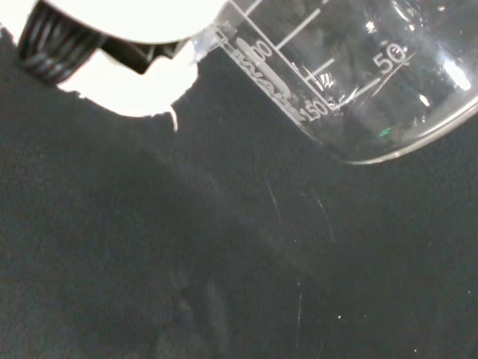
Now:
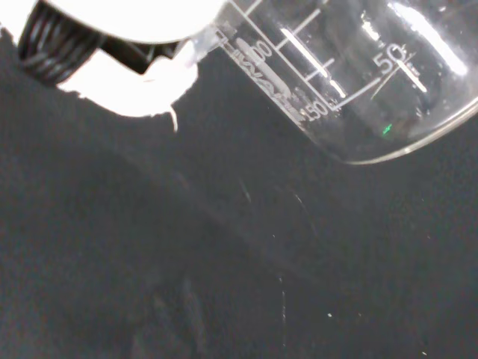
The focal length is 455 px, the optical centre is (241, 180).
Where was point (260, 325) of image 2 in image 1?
[277, 327]
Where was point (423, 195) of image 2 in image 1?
[432, 202]
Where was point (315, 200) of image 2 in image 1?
[336, 204]
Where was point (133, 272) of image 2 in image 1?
[160, 274]
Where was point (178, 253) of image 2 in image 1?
[204, 255]
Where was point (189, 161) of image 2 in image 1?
[220, 160]
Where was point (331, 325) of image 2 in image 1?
[340, 326]
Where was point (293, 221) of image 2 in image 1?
[314, 225]
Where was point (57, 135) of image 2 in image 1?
[88, 127]
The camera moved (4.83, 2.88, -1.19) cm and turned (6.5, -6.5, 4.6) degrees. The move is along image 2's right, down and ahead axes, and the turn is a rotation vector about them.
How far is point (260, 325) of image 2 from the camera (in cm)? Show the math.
Match in image 1: (277, 327)
Lens distortion: small
Corrected for the turn = (277, 327) rotated by (-6.5, 6.5, -4.6) degrees = (347, 384)
Disparity in x = 347 - 260 = 87 px
Pixels from centre = 347 - 241 = 106 px
Depth = (focal length * move right - pixels from centre * move ahead) / disparity = (455 * 4.83 - 106 * (-1.19)) / 87 = (2197.65 - (-126.14)) / 87 = 2323.79 / 87 = 26.7 cm
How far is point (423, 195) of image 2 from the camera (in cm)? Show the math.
Match in image 1: (432, 202)
Lens distortion: small
Corrected for the turn = (432, 202) rotated by (-6.5, 6.5, -4.6) degrees = (502, 238)
Disparity in x = 502 - 423 = 79 px
Pixels from centre = 502 - 241 = 261 px
Depth = (focal length * move right - pixels from centre * move ahead) / disparity = (455 * 4.83 - 261 * (-1.19)) / 79 = (2197.65 - (-310.59)) / 79 = 2508.24 / 79 = 31.7 cm
